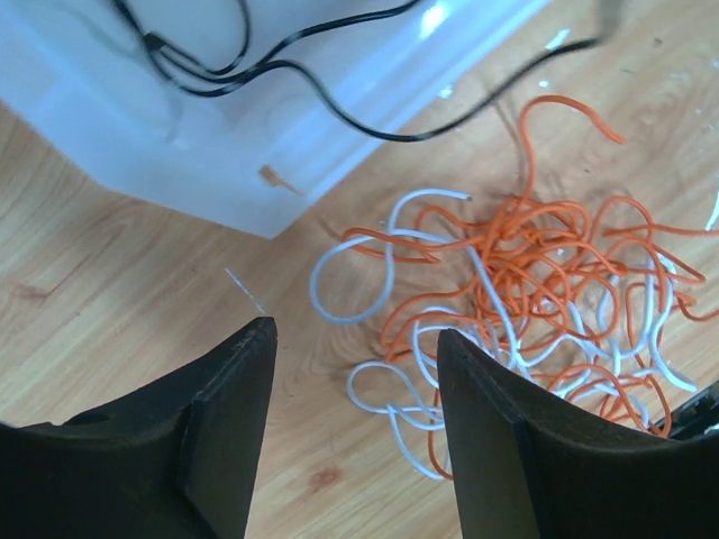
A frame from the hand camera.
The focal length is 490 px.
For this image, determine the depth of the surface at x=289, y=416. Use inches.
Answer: 7.8 inches
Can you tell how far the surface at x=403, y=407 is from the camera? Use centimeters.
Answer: 21.1 centimeters
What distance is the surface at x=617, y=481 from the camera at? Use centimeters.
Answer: 4.8 centimeters
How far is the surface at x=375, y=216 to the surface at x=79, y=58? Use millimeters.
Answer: 112 millimeters
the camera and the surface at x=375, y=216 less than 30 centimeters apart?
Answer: Yes
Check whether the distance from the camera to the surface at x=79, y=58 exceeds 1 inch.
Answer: Yes
